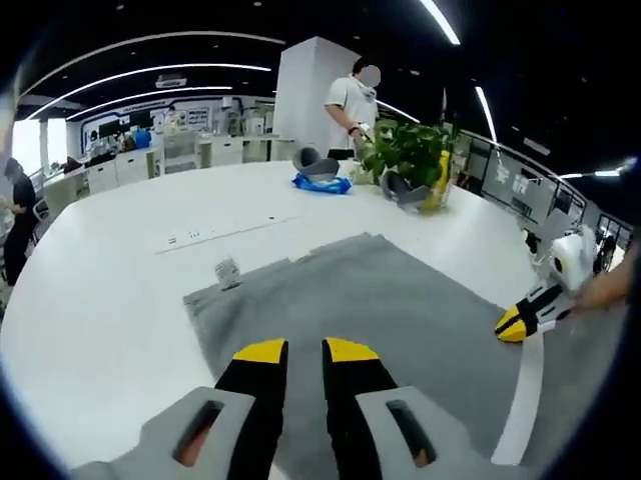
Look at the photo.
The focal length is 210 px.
Input: For the point at 210,135 and the small white label located at 227,270, whose distance to the camera is larger?
A: the point at 210,135 B: the small white label located at 227,270
Output: A
Input: For this image, determine the depth of the point at 212,180.
A: 39.8 inches B: 25.5 inches
Output: B
Input: Could you estimate how far the point at 461,297 is from the camera?
A: 10.5 inches B: 6.3 inches
Output: A
Input: Which object has the greater depth, the point at 367,149 or the point at 364,80?
A: the point at 367,149 B: the point at 364,80
Output: B
Input: what is distance between the point at 212,180 and the small white label located at 227,270
A: 82.4 inches B: 21.5 inches C: 42.1 inches
Output: B
Input: What's the camera's distance to the point at 288,70?
A: 110.3 inches B: 200.4 inches
Output: A
Input: Is the point at 238,133 less than 46 inches from the camera?
A: Yes B: No
Output: B
Input: How much distance lies between the point at 210,135 and the point at 288,70, point to point?
A: 41.8 inches B: 73.4 inches
Output: B
